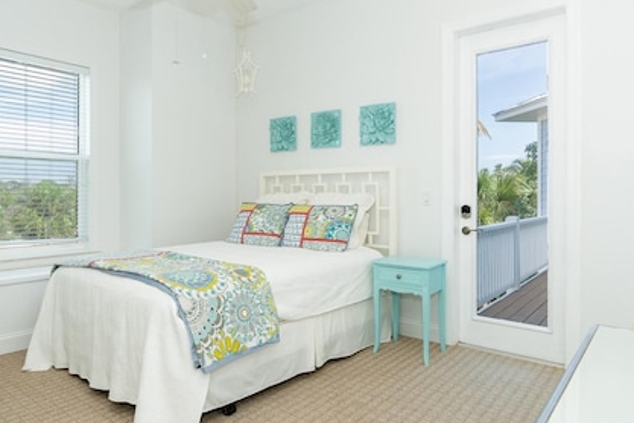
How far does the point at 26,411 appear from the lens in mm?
2370

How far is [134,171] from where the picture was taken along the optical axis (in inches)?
162

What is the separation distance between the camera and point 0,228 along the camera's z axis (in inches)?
141

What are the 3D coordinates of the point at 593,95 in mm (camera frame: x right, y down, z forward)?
(1641, -696, 2810)

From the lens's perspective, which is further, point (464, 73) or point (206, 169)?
point (206, 169)

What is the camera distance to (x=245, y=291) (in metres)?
2.39

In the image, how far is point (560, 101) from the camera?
300 centimetres

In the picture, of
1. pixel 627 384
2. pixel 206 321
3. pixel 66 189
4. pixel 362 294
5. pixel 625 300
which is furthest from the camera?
pixel 66 189

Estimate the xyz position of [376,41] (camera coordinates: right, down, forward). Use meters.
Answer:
(0.47, -1.36, 3.71)

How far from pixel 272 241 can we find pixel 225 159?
1438mm

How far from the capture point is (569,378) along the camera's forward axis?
55.0 inches

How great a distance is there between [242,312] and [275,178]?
2.17 m

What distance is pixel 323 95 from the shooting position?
406 cm

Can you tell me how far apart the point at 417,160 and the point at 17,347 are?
3270 mm

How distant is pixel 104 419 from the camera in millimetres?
2305

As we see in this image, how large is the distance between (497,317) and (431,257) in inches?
23.9

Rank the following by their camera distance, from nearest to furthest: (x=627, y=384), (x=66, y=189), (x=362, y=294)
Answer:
(x=627, y=384) < (x=362, y=294) < (x=66, y=189)

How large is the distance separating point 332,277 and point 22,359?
2.22 meters

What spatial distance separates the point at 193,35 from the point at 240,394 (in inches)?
129

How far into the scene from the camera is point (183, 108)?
4.20m

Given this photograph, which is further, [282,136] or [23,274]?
[282,136]

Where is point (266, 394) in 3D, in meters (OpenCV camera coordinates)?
(-0.29, 1.02, 2.62)

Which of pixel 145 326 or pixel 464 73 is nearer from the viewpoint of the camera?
pixel 145 326
